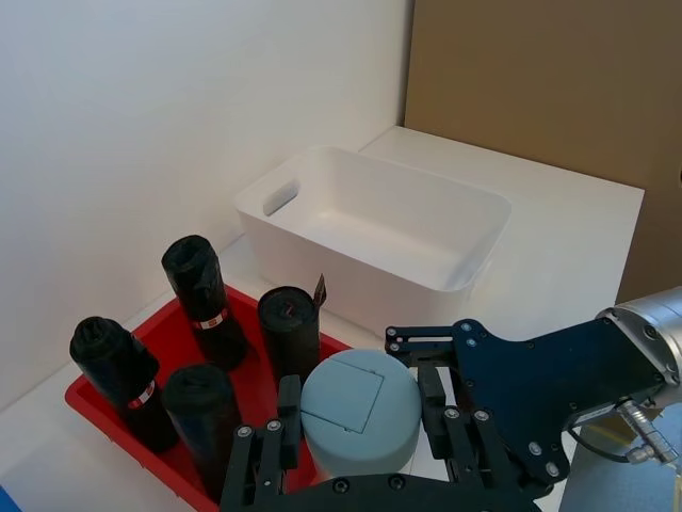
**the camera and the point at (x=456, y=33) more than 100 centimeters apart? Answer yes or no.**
No.

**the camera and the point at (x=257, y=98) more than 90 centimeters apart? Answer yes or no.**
No.

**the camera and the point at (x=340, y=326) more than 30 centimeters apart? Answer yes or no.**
Yes.

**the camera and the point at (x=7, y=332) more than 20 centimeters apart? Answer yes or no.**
Yes.

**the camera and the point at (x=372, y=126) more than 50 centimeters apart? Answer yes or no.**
Yes.

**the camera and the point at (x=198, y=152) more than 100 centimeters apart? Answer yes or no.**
No.

